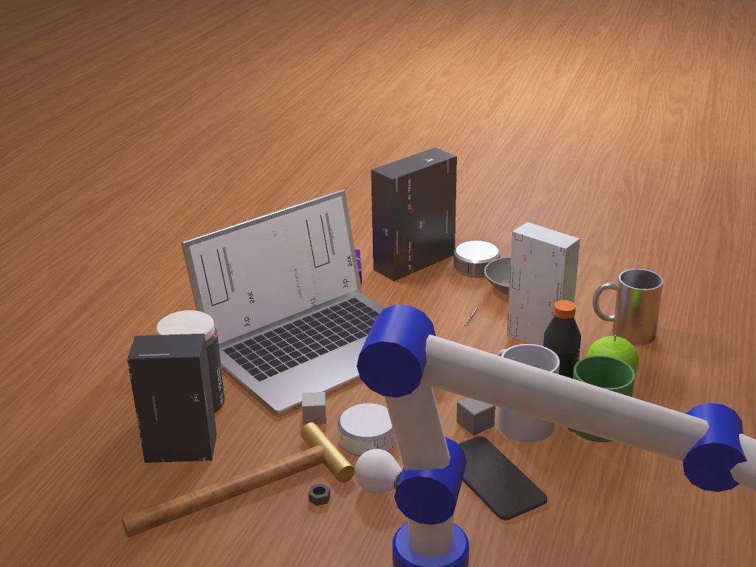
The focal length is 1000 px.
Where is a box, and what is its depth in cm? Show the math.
Position in the image: (413, 212)
Opposite edges: (413, 155), (416, 271)
Size in the image = sqrt((416 - 413)^2 + (271 - 155)^2) = 116 px
Physical size ≈ 21.3 cm
Depth = focal length * physical size / size in the image = 1000 * 21.3 / 116 = 183.6 cm
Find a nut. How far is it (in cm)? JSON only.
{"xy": [321, 492], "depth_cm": 132.1}
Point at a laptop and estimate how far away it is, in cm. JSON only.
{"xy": [285, 300], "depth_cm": 167.0}
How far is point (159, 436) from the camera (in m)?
1.364
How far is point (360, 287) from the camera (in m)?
1.759
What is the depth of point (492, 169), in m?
2.259
